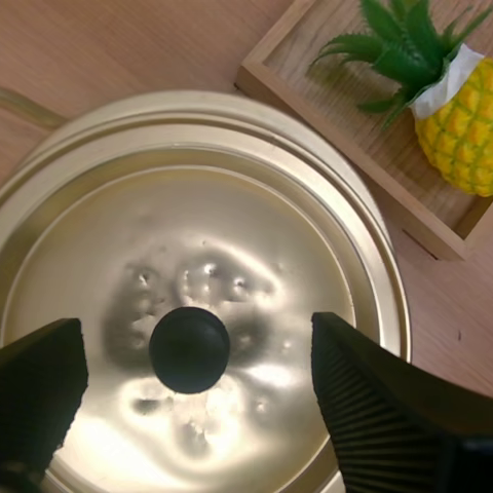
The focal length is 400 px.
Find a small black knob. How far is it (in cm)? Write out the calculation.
Position in the image: (190, 343)
Opposite edges: (189, 307), (189, 392)
Size in the image = 392 - 307 = 85 px
Actual size ~ 2.8 cm
Depth = focal length * actual size / size in the image = 400 * 2.8 / 85 = 13.2 cm
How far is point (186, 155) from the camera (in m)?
0.148
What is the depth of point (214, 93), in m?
0.149
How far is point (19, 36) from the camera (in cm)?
20.5
